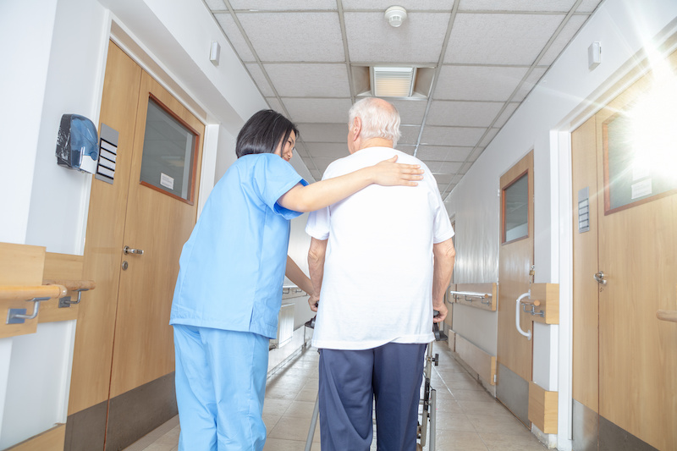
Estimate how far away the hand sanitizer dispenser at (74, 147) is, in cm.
186.4
